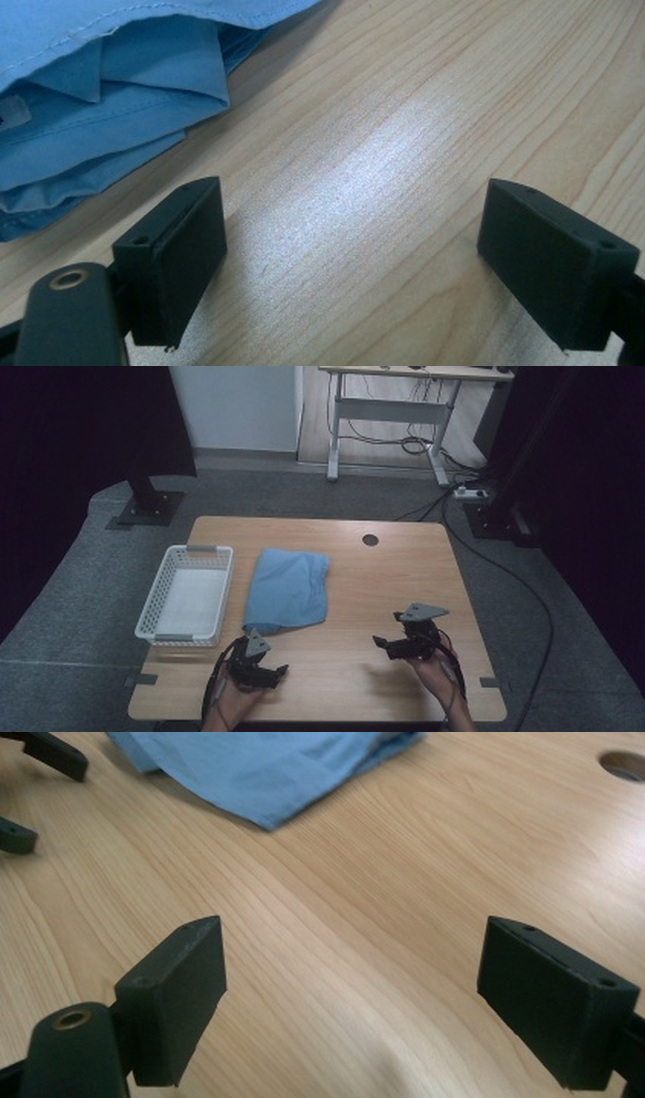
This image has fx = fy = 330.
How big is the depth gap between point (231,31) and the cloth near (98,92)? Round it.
Looks like 4 cm.

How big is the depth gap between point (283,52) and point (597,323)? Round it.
Looks like 8 cm.

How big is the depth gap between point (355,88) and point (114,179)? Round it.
Looks like 2 cm.

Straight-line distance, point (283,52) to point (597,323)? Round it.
It's about 14 cm.

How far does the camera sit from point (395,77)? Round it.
Close to 14 cm.

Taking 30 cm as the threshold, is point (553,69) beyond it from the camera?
no

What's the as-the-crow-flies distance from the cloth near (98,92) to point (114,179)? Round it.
About 3 cm.

